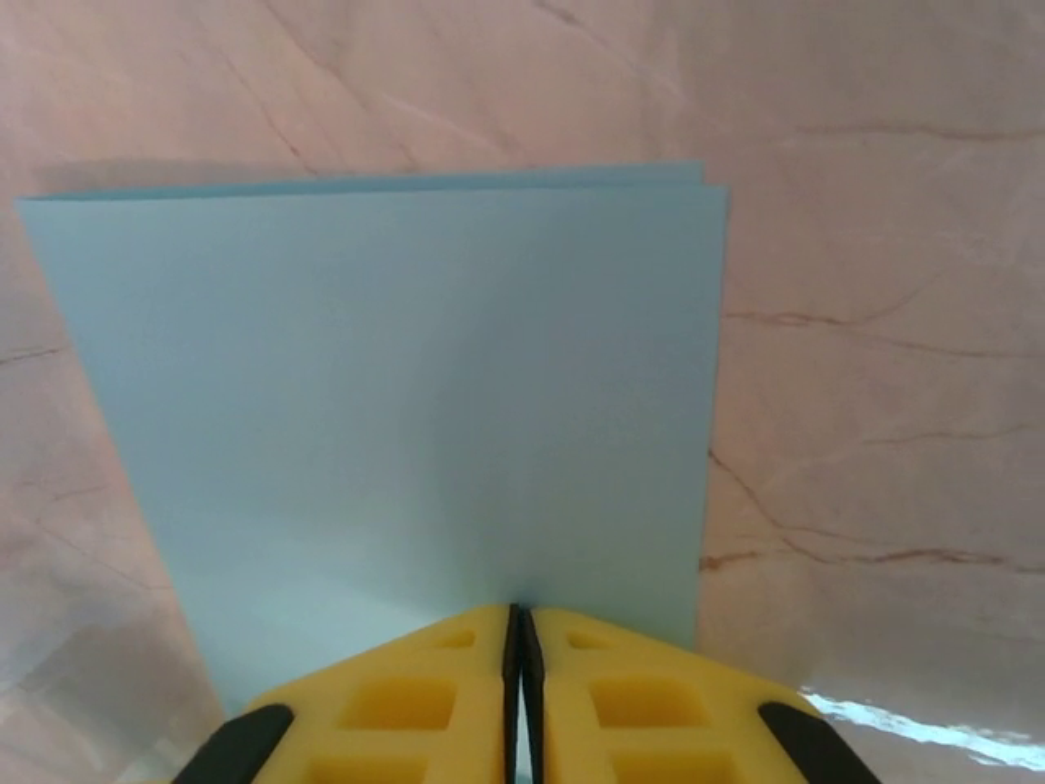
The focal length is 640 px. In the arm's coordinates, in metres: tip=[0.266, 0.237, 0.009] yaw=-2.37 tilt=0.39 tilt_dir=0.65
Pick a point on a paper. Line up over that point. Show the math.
Paper: pixel (397, 409)
Spot straight below the gripper: (525, 636)
Gap right in the image ≈ -0.017 m
Gap up in the image ≈ 0.034 m
Image right, in the arm's axes = (cos(yaw), sin(yaw)) = (cos(-2.37), sin(-2.37)) = (-0.717, -0.697)
Image up, in the arm's axes = (-sin(yaw), cos(yaw)) = (0.697, -0.717)
Move = gap right × image right + gap up × image up = -0.017 × (-0.717, -0.697) + 0.034 × (0.697, -0.717) = (0.036, -0.013) m
Goal = tip + move = (0.266, 0.237) + (0.036, -0.013) = (0.302, 0.224) m
Distance to move = √(0.036² + (-0.013)²) = 0.038 m
Lined up to begin with (within 0.02 m)? 0.038 ≥ 0.02, so no
